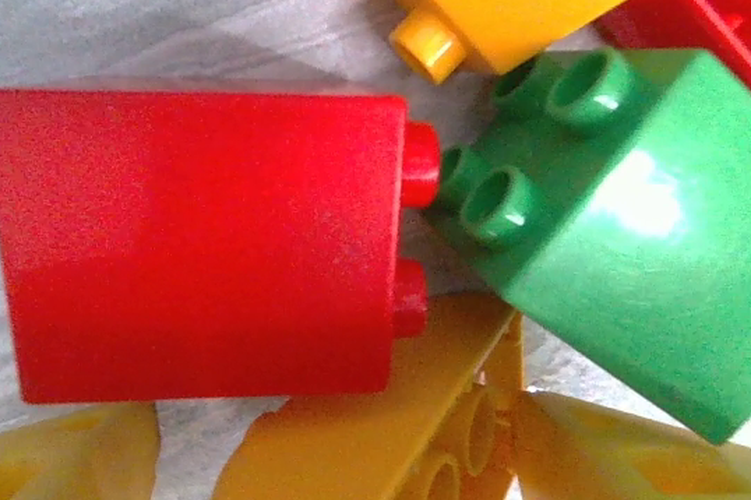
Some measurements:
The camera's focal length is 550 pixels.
Input: Sweeping the orange brick at column 359, row 469 closer to the red brick at column 198, row 243: fingers go on which side of the orange brick at column 359, row 469, right or left, in the camera view?
(1) right
(2) left
Output: (1) right
Input: Which piece, left or right, would the green brick at column 624, row 232 land in if the picture were sliced top to bottom at a point between the orange brick at column 359, row 469 and the green brick at column 624, row 232?
(1) right
(2) left
Output: (1) right
Input: If the robot exchanged the positions of the red brick at column 198, row 243 and the green brick at column 624, row 232, would the green brick at column 624, row 232 appear on the left or right of the red brick at column 198, row 243?
(1) right
(2) left
Output: (2) left
